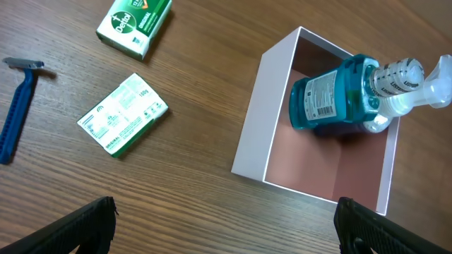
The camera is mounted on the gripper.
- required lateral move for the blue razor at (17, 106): left
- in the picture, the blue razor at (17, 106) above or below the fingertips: above
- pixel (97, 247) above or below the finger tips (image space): below
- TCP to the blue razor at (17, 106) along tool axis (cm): 15.6
